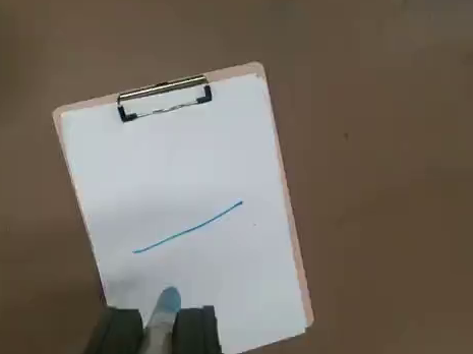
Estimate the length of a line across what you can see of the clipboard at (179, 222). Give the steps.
Actual span ≈ 21.9 cm
Edges: (91, 242), (289, 198)
Span in the image = √((289 - 91)² + (242 - 198)²) = 203 px
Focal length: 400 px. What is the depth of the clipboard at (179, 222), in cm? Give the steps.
Depth = focal length × actual span / span in the image = 400 × 21.9 / 203 = 43.2 cm
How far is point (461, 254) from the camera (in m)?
0.500
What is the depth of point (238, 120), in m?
0.414
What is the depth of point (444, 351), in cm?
51.6
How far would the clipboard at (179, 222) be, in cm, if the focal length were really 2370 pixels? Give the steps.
Depth = focal length × actual span / span in the image = 2370 × 21.9 / 203 = 255.7 cm
